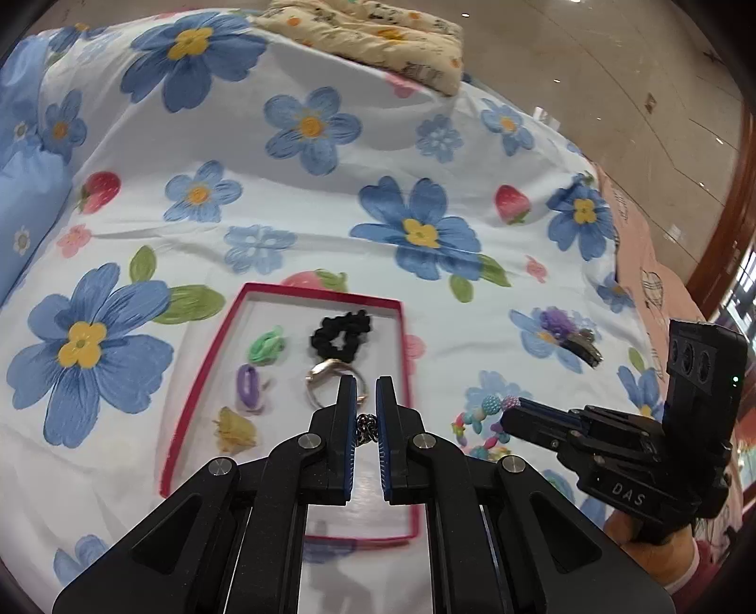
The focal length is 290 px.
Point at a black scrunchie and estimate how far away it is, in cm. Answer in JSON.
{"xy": [355, 325], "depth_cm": 33.9}
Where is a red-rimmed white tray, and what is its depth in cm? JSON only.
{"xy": [368, 521], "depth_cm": 20.2}
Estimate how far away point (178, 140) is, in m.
0.374
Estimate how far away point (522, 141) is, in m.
0.564
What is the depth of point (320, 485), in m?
0.065
